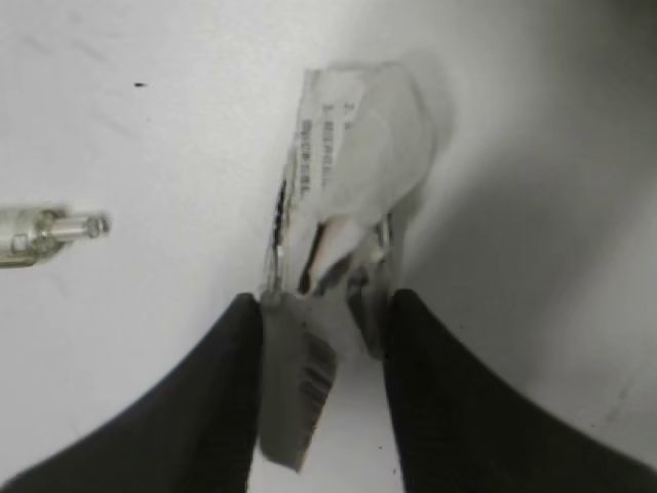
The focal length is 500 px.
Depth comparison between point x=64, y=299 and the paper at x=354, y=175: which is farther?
point x=64, y=299
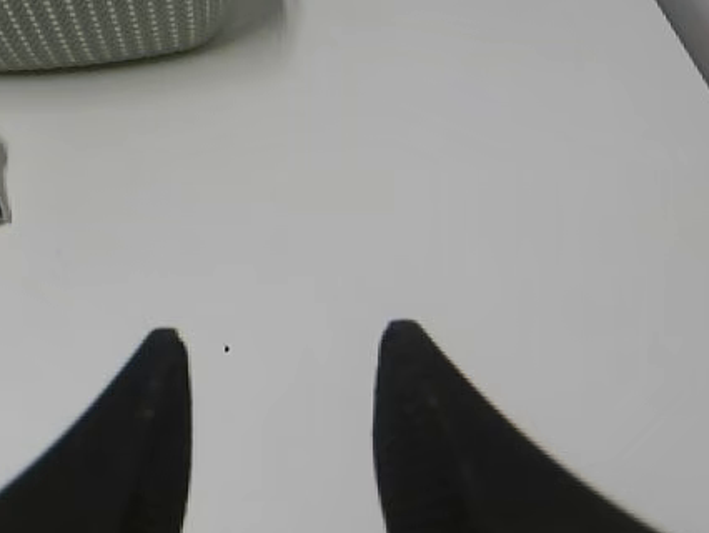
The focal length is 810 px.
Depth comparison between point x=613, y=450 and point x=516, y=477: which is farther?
point x=613, y=450
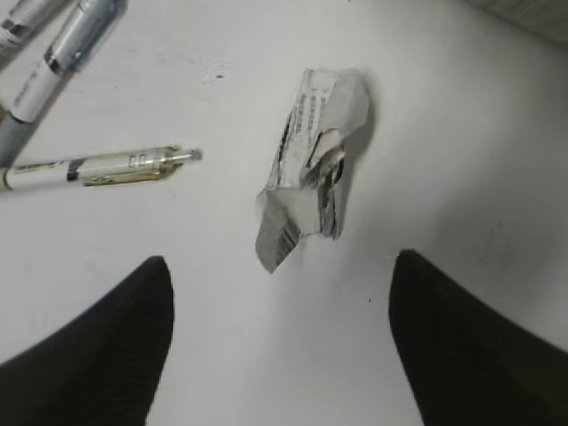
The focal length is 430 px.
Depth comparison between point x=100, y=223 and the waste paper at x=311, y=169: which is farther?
point x=100, y=223
